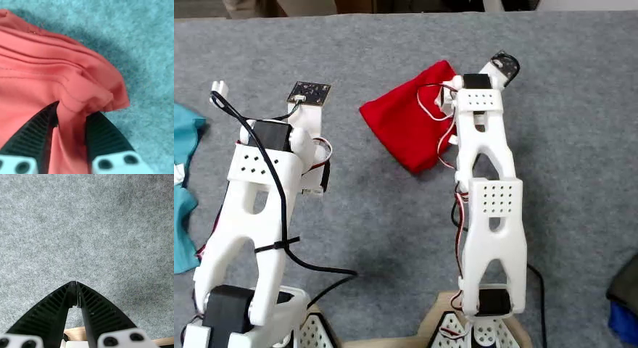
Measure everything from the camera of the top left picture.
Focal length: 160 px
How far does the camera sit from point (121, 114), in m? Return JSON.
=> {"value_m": 0.119}
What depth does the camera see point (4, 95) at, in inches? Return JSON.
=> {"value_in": 5.6}
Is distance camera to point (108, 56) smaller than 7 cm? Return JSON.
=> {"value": false}
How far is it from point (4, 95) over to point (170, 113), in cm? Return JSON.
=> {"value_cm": 13.1}
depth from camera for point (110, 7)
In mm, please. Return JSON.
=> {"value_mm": 97}
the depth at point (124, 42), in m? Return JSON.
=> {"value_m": 0.101}
